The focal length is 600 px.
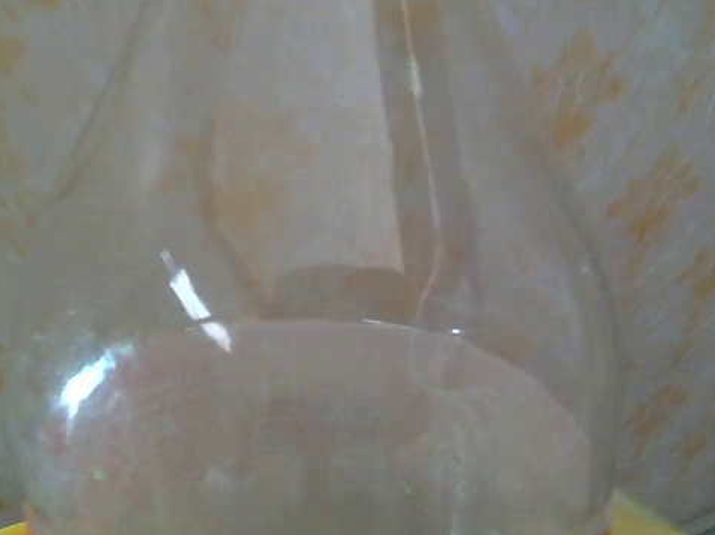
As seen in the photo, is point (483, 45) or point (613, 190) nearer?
point (483, 45)

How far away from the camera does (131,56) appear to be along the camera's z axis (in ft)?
0.55

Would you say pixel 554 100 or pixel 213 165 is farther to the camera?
pixel 554 100

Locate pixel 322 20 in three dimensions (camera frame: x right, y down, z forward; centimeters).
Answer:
(-1.1, -7.5, 18.3)

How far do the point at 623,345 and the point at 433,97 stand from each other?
8.88 inches

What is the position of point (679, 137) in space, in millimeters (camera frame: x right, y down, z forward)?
(151, -61, 296)

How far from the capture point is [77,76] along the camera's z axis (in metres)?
0.16

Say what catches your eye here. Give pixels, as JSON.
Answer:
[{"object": "red-labelled bottle", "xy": [323, 425]}]

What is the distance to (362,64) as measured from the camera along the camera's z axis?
0.20 metres

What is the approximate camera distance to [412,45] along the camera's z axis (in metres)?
0.21

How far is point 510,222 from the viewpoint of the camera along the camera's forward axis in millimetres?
277

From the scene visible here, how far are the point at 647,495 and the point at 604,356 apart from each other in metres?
0.23

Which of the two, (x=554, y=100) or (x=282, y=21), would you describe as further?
(x=554, y=100)

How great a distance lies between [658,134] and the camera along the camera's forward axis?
28.8 cm

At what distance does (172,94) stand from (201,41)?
0.67 inches

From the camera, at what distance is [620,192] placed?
0.972ft

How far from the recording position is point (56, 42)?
15.6 centimetres

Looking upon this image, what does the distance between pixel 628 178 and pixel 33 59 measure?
256 millimetres
